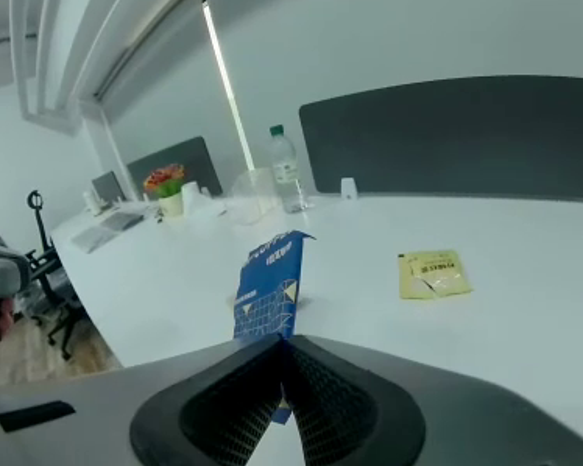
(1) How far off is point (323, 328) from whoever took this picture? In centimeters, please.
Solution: approx. 27.7 centimeters
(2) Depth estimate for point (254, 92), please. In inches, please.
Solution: approx. 35.2 inches
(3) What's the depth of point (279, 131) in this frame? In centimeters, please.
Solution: approx. 52.3 centimeters
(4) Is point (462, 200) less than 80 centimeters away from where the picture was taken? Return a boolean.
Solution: true
